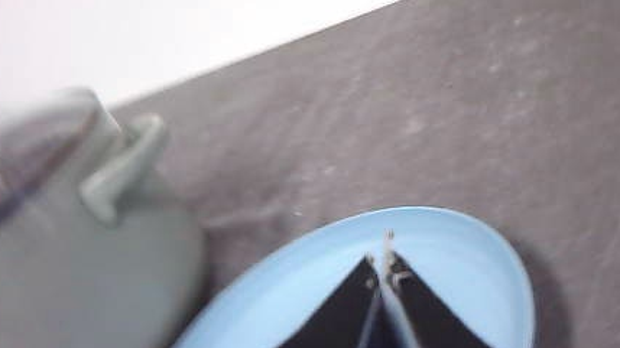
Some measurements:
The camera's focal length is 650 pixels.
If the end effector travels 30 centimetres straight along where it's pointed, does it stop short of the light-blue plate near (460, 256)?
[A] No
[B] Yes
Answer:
A
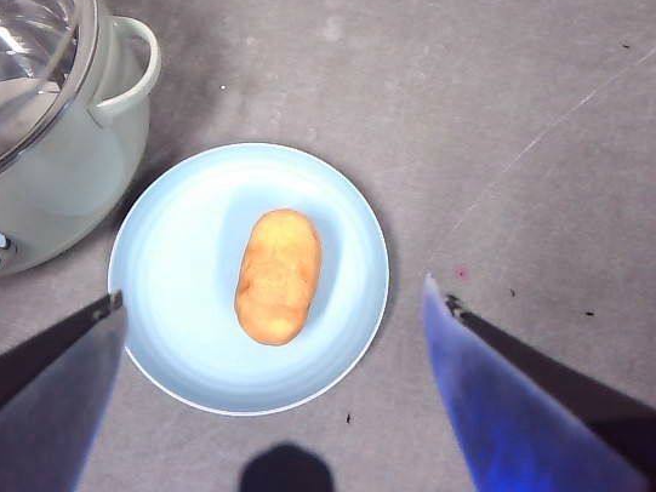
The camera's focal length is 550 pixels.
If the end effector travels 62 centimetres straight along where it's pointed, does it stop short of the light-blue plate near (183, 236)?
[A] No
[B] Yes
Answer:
A
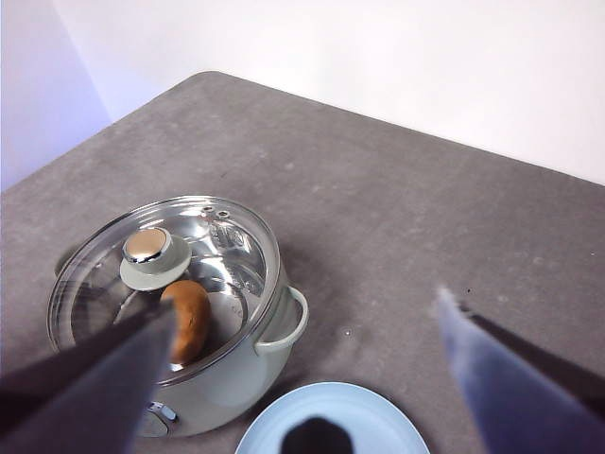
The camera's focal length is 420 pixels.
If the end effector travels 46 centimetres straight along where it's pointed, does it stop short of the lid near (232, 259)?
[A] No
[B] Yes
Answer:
A
